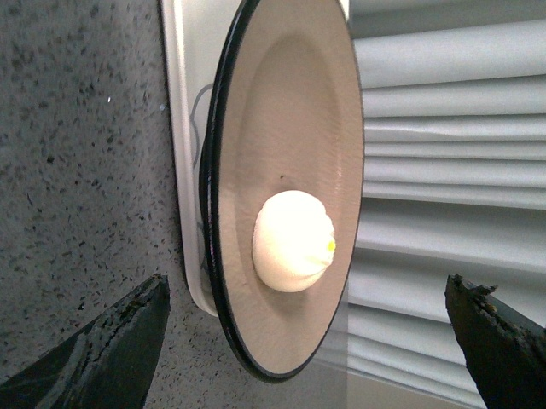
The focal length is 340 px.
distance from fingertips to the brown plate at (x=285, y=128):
14cm.
